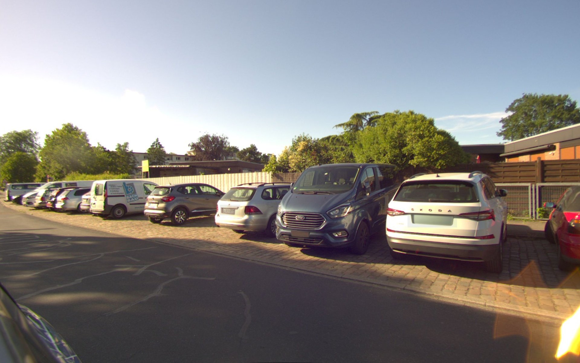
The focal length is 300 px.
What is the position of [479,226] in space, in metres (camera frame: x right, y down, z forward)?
(2.90, 0.66, 4.50)

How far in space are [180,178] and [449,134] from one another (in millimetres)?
17202

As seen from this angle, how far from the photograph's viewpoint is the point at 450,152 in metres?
10.6

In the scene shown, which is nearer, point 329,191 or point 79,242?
point 329,191

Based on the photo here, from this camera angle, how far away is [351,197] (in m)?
6.01

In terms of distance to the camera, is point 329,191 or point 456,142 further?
point 456,142

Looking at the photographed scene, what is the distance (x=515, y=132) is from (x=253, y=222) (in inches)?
2756

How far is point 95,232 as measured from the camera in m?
10.3

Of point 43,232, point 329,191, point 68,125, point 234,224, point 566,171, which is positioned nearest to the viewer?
point 329,191

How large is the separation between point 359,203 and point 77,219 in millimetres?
14502

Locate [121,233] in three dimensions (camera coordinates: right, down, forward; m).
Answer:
(-5.48, 1.70, 10.04)

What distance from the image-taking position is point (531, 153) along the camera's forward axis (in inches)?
637

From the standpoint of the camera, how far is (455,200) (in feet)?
15.1

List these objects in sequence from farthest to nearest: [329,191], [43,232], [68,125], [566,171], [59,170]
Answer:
1. [68,125]
2. [59,170]
3. [43,232]
4. [566,171]
5. [329,191]

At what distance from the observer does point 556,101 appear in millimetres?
55662

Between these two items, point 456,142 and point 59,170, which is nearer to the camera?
point 456,142

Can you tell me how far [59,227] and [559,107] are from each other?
77.6 m

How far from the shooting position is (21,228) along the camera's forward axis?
11655 mm

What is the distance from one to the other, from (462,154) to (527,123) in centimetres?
6134

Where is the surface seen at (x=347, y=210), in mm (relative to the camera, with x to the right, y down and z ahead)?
(1251, 587, 6045)

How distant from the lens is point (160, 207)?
1111 centimetres

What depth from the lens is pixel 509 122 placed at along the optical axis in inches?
2429

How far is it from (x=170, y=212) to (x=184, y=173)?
1557 centimetres
